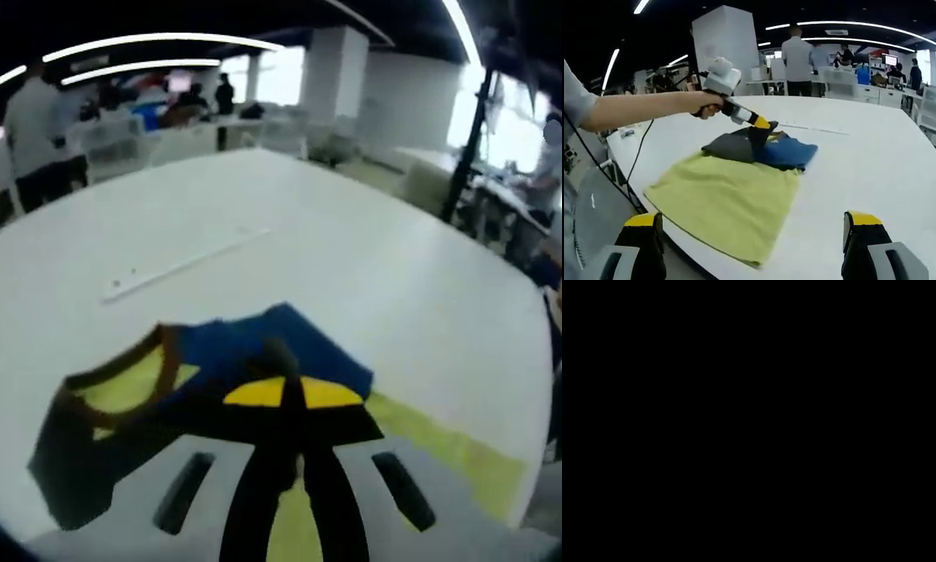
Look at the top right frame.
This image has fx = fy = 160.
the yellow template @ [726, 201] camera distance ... 31 centimeters.
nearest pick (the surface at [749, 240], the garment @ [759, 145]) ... The surface at [749, 240].
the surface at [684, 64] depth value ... 482 centimeters.
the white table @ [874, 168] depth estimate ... 31 centimeters.
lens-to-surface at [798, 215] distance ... 25 centimeters.
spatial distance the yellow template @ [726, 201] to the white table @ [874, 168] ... 38 centimeters.
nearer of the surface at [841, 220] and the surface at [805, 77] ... The surface at [841, 220].
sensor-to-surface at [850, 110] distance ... 74 centimeters.
